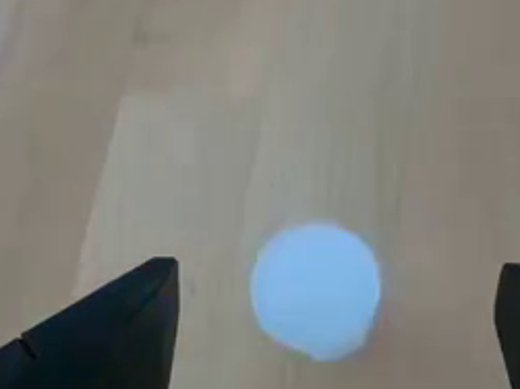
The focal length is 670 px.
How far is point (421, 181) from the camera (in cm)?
20.2
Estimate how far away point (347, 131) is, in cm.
21.0
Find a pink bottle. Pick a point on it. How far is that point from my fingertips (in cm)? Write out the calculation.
Where the fingertips would meet: at (341, 295), depth ~ 11.0 cm
Pink bottle: at (315, 288), depth ~ 13.3 cm
Ahead = object depth - fingertip depth = 13.3 - 11.0 = 2.3 cm
Right of the fingertips ~ -0.3 cm
Down from the fingertips ~ 0.3 cm
Straight-line distance = sqrt(ahead**2 + right**2 + down**2) = sqrt(2.3**2 + (-0.3)**2 + 0.3**2) = 2.3 cm
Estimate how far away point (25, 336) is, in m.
0.08
